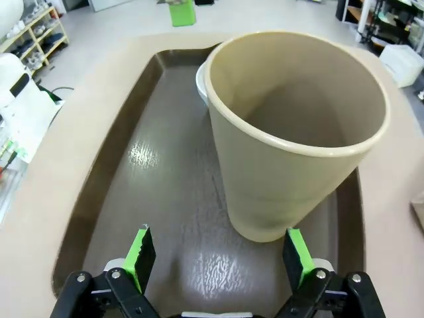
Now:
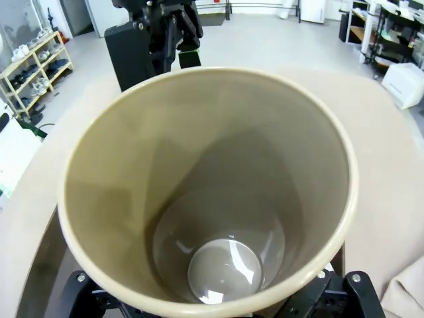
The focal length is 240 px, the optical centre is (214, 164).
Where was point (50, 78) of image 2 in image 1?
[45, 52]
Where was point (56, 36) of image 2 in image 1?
[51, 11]
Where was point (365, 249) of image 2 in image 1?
[374, 179]
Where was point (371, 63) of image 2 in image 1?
[368, 43]
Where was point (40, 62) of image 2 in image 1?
[36, 37]
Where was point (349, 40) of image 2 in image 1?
[346, 19]
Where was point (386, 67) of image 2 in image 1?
[382, 47]
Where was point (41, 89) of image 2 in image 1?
[37, 63]
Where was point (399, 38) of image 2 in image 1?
[395, 20]
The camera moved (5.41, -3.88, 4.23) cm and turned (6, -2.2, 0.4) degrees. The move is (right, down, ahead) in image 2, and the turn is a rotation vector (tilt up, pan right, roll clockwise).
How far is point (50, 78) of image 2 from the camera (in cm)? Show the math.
In image 1: (45, 52)
Lens distortion: too large to triangulate
Depth ≈ 230.5 cm
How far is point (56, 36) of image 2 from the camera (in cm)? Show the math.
In image 1: (51, 11)
Lens distortion: too large to triangulate
Depth ≈ 228.7 cm
